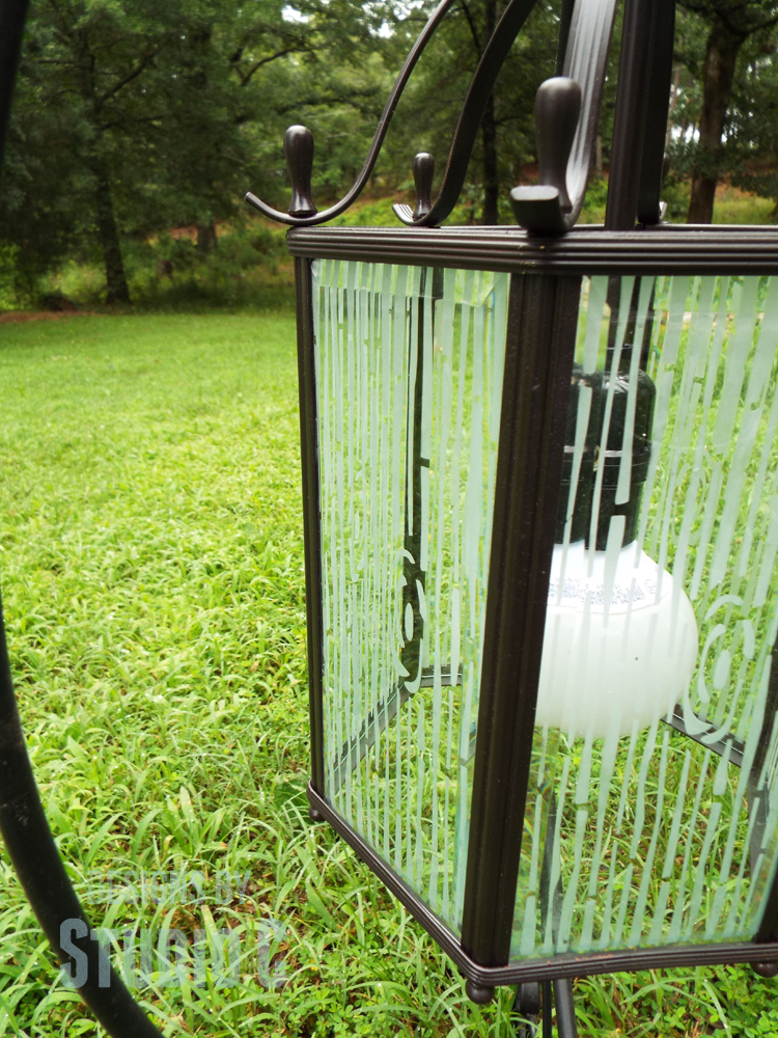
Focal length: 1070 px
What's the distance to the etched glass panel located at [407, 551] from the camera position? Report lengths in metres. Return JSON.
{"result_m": 0.43}
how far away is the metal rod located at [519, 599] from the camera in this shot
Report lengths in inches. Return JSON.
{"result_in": 14}
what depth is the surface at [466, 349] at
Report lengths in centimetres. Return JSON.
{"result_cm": 38}
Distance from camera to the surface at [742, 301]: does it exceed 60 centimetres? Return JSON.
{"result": false}
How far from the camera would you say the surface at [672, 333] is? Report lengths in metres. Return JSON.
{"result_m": 0.34}
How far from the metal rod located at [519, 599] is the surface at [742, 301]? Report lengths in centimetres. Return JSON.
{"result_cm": 12}
